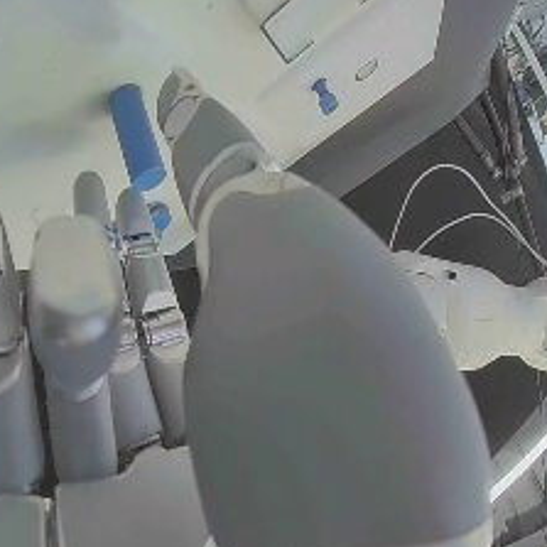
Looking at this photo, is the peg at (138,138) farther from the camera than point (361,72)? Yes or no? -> No.
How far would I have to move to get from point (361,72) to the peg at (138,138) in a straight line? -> Best guess: 7.7 inches.
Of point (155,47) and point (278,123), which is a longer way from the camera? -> Point (278,123) is deeper.
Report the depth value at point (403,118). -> I'd estimate 17.7 inches.
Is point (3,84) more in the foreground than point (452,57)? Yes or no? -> Yes.
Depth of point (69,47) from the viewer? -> About 4.1 inches from the camera.
